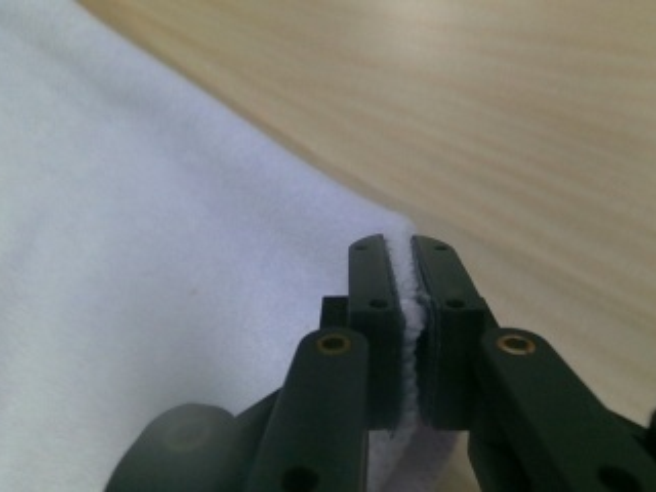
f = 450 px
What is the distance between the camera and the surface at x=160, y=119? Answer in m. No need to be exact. 0.20 meters
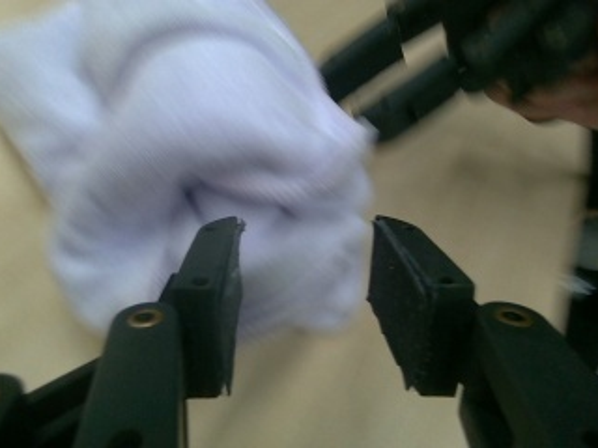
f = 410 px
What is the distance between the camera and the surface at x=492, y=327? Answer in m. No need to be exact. 0.07 meters
